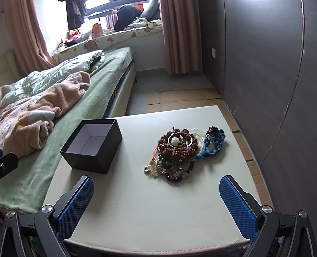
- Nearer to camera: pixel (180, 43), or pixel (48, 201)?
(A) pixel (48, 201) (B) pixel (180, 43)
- (A) pixel (48, 201)
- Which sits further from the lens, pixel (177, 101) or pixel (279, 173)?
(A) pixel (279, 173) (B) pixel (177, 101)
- (B) pixel (177, 101)
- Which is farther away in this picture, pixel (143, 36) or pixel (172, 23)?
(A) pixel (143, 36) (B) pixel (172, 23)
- (A) pixel (143, 36)
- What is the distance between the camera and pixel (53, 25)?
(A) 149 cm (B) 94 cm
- (A) 149 cm
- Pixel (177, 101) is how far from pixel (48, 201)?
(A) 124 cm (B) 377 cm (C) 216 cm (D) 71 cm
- (A) 124 cm
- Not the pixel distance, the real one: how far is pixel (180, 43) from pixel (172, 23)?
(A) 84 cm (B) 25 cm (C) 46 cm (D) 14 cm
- (B) 25 cm
